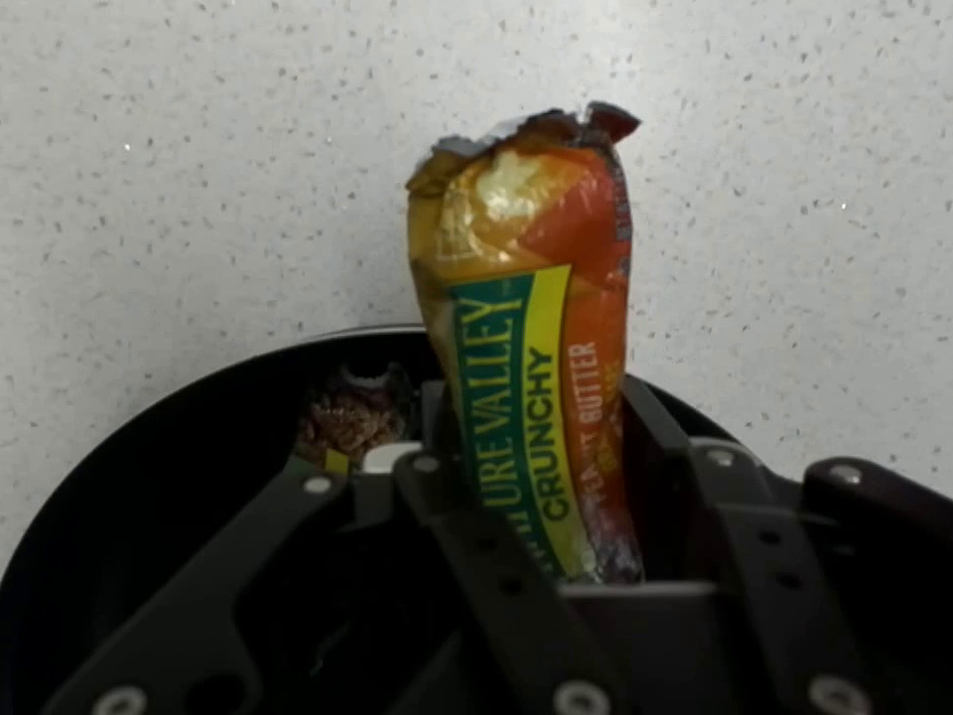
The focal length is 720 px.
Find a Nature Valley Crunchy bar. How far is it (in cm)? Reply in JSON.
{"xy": [519, 219], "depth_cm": 12.7}
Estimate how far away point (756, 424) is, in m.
0.265
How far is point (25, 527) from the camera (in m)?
0.281
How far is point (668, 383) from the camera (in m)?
0.262
